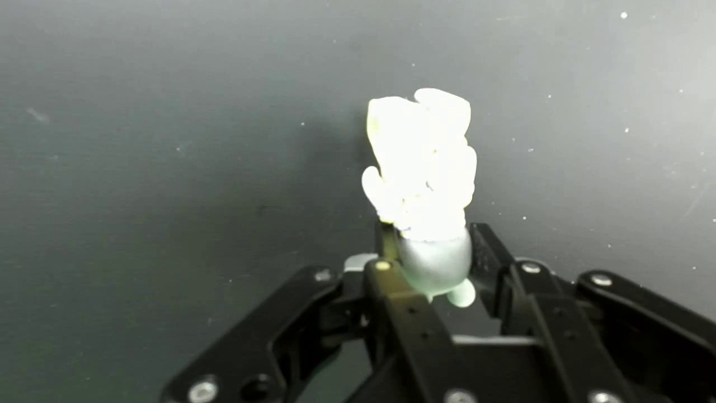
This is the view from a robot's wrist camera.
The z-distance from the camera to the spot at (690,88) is 22.3 centimeters.
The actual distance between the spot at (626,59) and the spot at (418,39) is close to 11.1 centimeters.
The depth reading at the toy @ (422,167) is 15.4 centimeters.
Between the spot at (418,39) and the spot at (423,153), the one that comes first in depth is the spot at (423,153).
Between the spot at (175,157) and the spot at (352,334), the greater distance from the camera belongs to the spot at (175,157).
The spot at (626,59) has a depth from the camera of 21.6 centimeters.
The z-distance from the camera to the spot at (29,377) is 25.0 centimeters.
